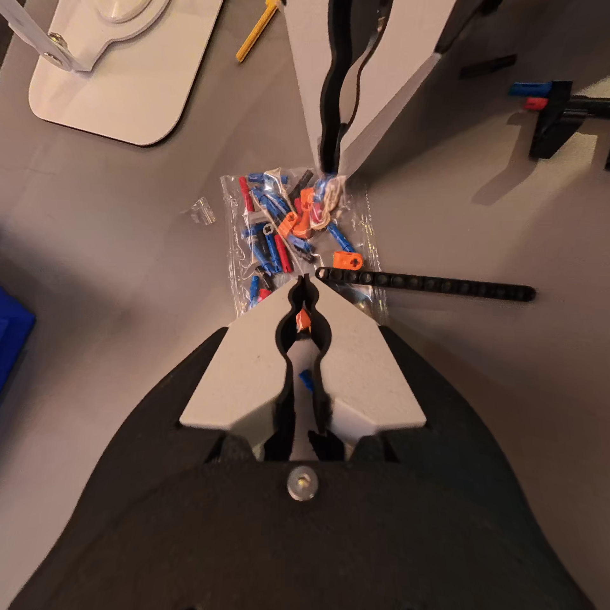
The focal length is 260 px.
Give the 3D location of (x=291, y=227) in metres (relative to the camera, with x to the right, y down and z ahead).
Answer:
(-0.008, -0.046, 0.153)

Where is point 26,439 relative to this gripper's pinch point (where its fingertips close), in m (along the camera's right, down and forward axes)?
(-0.218, 0.121, 0.049)

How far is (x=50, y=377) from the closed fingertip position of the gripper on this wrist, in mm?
215

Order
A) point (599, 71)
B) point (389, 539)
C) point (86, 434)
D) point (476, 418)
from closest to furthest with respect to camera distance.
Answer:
point (389, 539), point (476, 418), point (599, 71), point (86, 434)

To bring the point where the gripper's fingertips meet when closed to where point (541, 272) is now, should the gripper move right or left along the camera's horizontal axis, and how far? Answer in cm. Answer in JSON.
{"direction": "right", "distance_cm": 11.5}

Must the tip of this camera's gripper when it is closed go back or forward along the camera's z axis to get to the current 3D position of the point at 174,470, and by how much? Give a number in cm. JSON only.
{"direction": "back", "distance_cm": 9.7}

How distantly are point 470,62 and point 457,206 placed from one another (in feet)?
0.263

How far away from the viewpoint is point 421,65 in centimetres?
8.8

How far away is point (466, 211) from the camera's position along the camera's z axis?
135 millimetres

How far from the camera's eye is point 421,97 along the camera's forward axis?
5.69 inches

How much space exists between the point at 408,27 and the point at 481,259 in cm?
10.0

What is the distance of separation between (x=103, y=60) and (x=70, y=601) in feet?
1.048

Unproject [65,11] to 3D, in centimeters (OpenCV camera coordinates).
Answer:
(-20.4, -25.1, 21.9)

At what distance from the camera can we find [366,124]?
0.351ft

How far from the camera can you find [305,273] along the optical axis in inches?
5.77

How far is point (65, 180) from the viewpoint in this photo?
0.692 ft

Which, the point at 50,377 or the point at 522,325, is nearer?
the point at 522,325

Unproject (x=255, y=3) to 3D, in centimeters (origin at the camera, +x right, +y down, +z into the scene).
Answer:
(-3.4, -20.9, 17.7)

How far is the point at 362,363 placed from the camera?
0.080m

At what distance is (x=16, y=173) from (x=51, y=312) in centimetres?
13.5

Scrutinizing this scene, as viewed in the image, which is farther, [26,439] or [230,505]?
[26,439]

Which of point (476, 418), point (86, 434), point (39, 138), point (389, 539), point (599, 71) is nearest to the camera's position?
point (389, 539)

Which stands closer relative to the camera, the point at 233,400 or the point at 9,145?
the point at 233,400

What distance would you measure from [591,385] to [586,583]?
0.085 meters

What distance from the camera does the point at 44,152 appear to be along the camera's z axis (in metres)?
0.220

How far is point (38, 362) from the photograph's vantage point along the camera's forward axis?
8.00 inches

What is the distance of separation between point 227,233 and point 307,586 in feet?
0.549
